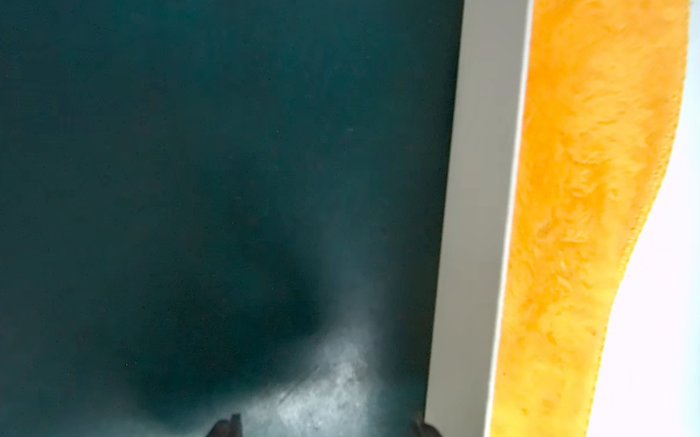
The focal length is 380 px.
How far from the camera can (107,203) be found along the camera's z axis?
0.339ft

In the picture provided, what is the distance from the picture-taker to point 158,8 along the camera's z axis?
0.104 m

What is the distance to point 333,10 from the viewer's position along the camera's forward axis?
11.7 cm

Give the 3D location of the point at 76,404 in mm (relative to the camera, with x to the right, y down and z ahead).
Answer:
(-79, 50, 105)

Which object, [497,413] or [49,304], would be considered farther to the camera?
[497,413]

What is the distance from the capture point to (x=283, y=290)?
0.388ft

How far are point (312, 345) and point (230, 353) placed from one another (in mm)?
26

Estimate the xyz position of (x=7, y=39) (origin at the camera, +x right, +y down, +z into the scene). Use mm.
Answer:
(-88, -43, 95)

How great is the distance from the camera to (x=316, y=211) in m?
0.120

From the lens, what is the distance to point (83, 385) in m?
0.105

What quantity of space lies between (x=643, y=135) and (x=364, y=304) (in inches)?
4.05

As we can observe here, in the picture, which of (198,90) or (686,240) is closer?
(198,90)

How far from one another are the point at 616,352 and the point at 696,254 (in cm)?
4.9

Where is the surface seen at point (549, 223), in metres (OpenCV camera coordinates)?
(0.064, 0.002, 0.128)

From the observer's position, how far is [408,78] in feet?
0.409

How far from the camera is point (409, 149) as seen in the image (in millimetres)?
126

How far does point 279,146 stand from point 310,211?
21 mm

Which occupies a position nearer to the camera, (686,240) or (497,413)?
(497,413)

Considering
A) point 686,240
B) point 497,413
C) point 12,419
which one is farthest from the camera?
point 686,240

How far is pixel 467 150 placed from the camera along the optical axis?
124 millimetres

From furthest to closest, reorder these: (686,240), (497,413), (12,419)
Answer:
(686,240) > (497,413) > (12,419)

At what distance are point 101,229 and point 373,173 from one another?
8.1cm

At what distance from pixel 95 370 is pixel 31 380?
0.054 feet
